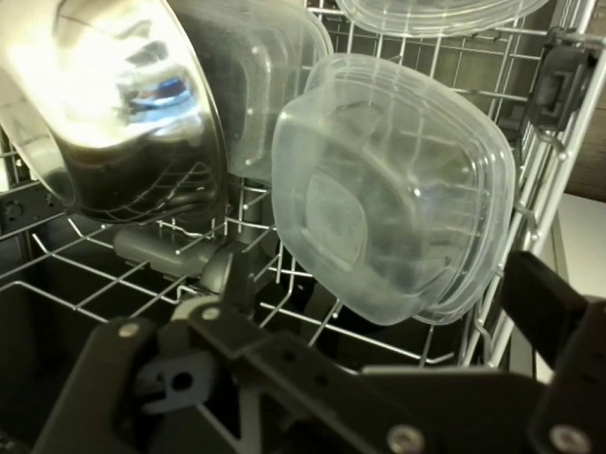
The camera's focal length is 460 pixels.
**Which is closer to where the photo was taken from, the point at (562, 250) or the point at (25, 408)?
(A) the point at (25, 408)
(B) the point at (562, 250)**
(A)

**Distance of the point at (602, 261) from the lens?
(A) 0.117 m
(B) 1.203 m
(C) 0.254 m
(D) 0.553 m**
(D)

**How far back from the lens is the point at (605, 129)?
(A) 1.246 m
(B) 0.714 m**
(B)

**distance the point at (25, 408) and the point at (562, 250)
(A) 0.566 m
(B) 1.050 m**
(A)

**The point at (261, 115) vs the point at (115, 294): is the first one nearer the camera?
(A) No
(B) Yes**
(B)

**Camera-to-point at (12, 410) range?
(A) 0.218 m
(B) 0.147 m
(C) 0.322 m
(D) 0.476 m**
(C)

